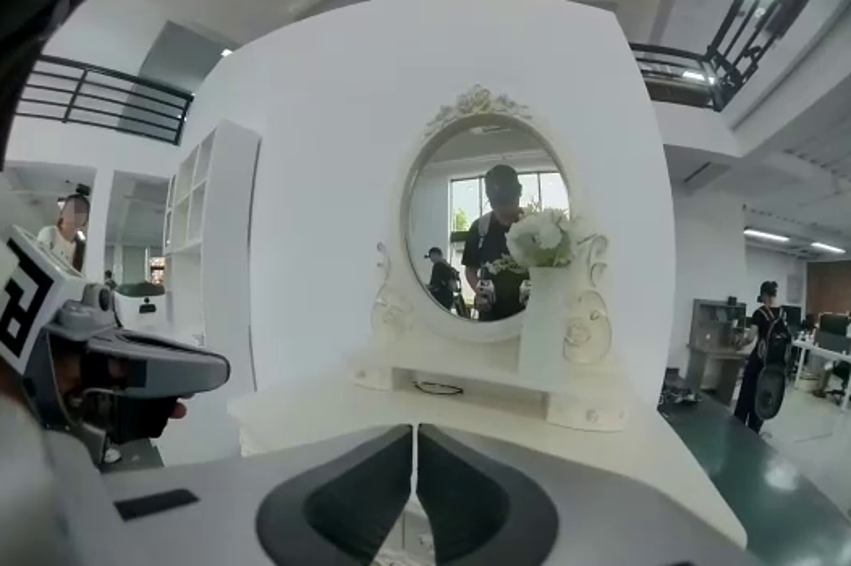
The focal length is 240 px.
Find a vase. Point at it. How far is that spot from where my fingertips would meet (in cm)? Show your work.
Where the fingertips would meet: pixel (401, 424), depth: about 10.7 cm
Vase: pixel (542, 333), depth: about 46.5 cm
Forward = object depth - fingertip depth = 46.5 - 10.7 = 35.8 cm
Right of the fingertips: about 26.5 cm
Down from the fingertips: about -0.5 cm
Total distance = sqrt(forward^2 + right^2 + down^2) = sqrt(35.8^2 + 26.5^2 + (-0.5)^2) = 44.5 cm
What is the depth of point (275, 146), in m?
0.962
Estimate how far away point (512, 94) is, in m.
0.504
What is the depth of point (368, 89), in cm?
70.4
